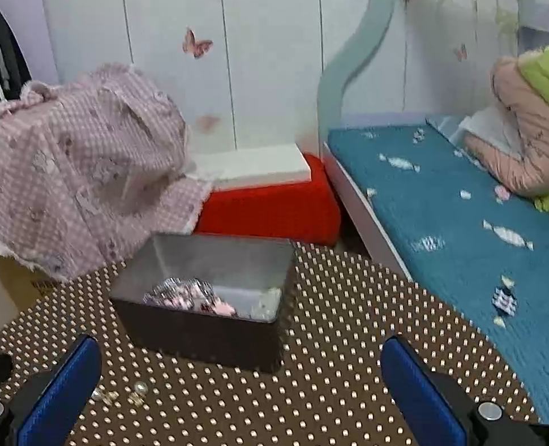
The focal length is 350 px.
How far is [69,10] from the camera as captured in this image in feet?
3.541

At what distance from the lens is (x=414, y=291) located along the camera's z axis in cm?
33.9

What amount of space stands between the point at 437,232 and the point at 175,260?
0.775 m

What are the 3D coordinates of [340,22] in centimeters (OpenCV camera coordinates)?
(29.7, -84.9, 129.7)

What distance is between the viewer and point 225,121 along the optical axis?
4.869 feet

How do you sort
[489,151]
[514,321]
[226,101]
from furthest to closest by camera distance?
[226,101]
[489,151]
[514,321]

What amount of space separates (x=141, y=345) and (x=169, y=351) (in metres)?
0.030

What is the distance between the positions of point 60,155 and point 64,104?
0.518 feet

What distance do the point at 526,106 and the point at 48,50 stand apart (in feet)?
6.094

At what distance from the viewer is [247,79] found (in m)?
1.397

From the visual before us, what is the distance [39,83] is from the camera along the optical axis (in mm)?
973

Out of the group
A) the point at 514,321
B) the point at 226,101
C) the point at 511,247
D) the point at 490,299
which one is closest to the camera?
the point at 514,321

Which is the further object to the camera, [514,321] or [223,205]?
[223,205]

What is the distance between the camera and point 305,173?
132.1cm

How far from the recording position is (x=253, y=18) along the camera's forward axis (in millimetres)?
1255

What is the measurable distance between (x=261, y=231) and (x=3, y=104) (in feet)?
3.523

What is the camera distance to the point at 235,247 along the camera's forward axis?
32.2cm

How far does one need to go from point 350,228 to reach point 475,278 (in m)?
0.868

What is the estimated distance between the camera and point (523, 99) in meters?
0.957

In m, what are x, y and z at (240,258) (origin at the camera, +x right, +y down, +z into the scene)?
(-0.032, 0.034, 0.329)

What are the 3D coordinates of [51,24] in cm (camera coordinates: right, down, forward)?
(-91.6, -87.3, 108.7)

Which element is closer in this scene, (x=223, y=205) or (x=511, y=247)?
(x=511, y=247)

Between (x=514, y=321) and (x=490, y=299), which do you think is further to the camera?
(x=490, y=299)
